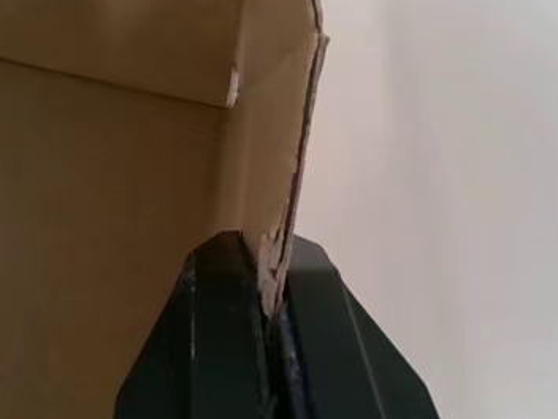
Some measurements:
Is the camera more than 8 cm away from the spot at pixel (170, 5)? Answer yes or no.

yes

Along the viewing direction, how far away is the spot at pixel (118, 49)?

The picture puts the spot at pixel (118, 49) at a depth of 11.5 cm.

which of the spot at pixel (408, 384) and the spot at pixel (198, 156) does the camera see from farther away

Of the spot at pixel (408, 384) and the spot at pixel (198, 156), the camera is farther from the spot at pixel (198, 156).

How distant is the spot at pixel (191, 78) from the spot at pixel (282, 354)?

The distance from the spot at pixel (282, 354) to the spot at pixel (191, 78) is 7.2 cm.

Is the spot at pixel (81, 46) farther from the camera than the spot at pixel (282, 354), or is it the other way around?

As for the spot at pixel (81, 46) and the spot at pixel (282, 354), the farther away is the spot at pixel (81, 46).

